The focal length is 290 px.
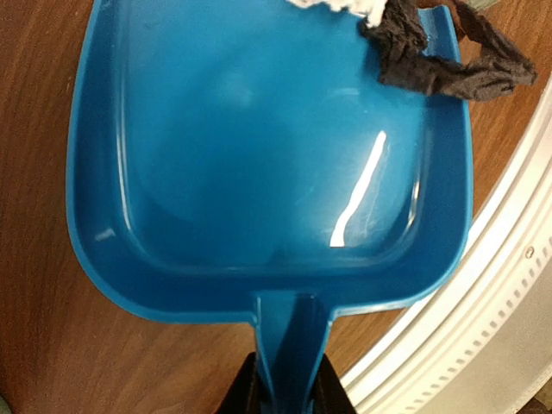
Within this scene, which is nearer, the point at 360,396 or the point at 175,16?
the point at 175,16

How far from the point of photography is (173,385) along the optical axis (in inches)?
6.19

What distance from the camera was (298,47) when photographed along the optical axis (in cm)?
8.3

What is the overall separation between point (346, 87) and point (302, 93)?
15 millimetres

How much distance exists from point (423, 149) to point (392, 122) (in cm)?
1.5

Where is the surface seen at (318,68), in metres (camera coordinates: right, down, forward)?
(0.011, -0.048, 0.086)

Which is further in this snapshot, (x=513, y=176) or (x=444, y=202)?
(x=513, y=176)

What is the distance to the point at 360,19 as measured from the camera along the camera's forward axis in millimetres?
84

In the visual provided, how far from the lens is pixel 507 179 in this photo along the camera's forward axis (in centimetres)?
14.8

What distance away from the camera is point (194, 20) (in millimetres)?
75

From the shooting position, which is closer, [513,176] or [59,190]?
[59,190]

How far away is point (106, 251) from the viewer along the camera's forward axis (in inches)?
2.70

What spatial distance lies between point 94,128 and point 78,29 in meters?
0.067

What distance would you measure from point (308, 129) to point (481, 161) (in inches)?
4.67

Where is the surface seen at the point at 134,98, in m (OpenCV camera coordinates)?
(-0.045, -0.036, 0.076)

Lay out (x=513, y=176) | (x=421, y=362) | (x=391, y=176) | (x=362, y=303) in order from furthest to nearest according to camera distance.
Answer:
(x=421, y=362), (x=513, y=176), (x=391, y=176), (x=362, y=303)

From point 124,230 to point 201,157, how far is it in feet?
0.105

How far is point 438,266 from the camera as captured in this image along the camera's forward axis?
81mm

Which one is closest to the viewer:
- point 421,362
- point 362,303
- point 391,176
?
point 362,303

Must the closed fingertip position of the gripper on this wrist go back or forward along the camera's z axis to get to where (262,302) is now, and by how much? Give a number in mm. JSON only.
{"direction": "back", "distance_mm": 17}

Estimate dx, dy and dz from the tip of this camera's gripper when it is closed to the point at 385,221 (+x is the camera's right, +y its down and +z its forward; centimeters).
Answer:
(3.3, -5.1, 0.1)

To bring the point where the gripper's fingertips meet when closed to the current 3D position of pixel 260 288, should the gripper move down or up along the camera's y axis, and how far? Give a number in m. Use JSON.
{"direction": "up", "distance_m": 0.033}

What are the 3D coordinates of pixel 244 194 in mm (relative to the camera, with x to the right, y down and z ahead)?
(-11, -6, 85)

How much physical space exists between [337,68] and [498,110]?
0.116 metres

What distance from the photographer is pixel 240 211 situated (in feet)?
0.280

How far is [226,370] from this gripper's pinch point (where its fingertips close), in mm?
85

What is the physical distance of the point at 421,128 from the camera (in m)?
0.093
